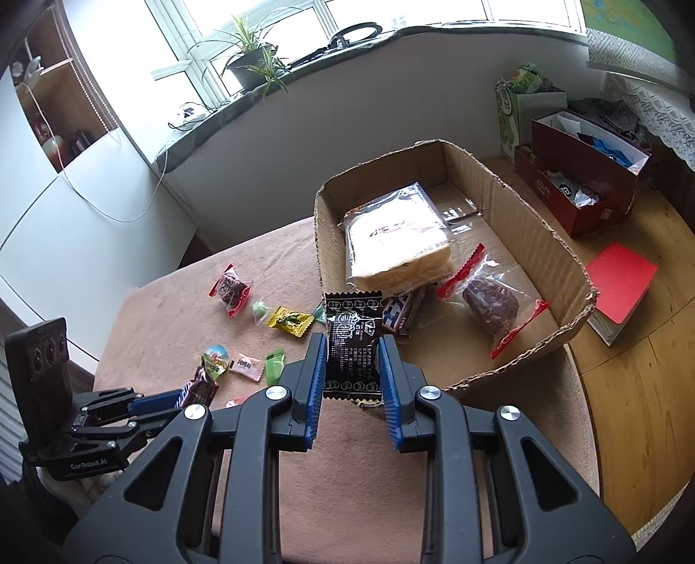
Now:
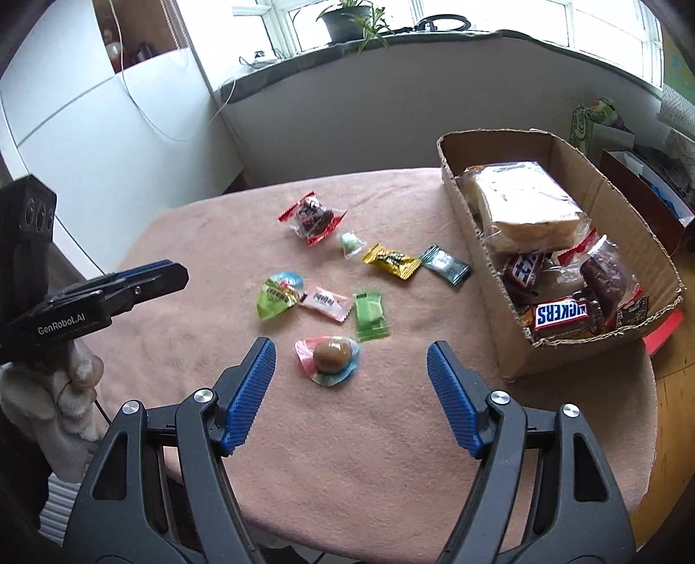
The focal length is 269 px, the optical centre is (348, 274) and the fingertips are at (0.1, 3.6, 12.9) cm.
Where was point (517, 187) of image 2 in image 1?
[382, 227]
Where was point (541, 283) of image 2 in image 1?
[426, 317]
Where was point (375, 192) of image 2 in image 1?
[282, 251]
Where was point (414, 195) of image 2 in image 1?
[313, 246]
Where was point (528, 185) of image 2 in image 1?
[395, 221]
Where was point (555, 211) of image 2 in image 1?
[418, 246]
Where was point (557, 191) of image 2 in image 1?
[429, 217]
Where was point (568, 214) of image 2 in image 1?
[434, 246]
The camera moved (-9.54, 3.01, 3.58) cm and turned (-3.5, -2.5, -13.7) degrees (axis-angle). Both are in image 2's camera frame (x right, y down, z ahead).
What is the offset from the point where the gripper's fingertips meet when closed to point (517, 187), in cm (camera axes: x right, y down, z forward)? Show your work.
In image 1: (382, 227)
Lens distortion: too large to triangulate
Depth ≈ 18.9 cm
Right of the camera ≈ 14.6 cm
Down from the camera ≈ -7.5 cm
Offset = (right, down, depth) − fingertips = (14.6, -7.5, 18.9) − (0.1, 3.6, 12.9) = (14.5, -11.1, 6.0) cm
Between the fingers? no
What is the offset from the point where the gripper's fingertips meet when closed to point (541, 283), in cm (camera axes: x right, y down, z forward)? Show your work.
In image 1: (426, 317)
Lens distortion: too large to triangulate
Depth ≈ 18.1 cm
Right of the camera ≈ 16.1 cm
Down from the camera ≈ 0.8 cm
Offset = (right, down, depth) − fingertips = (16.1, 0.8, 18.1) − (0.1, 3.6, 12.9) = (16.0, -2.8, 5.2) cm
Between the fingers? no
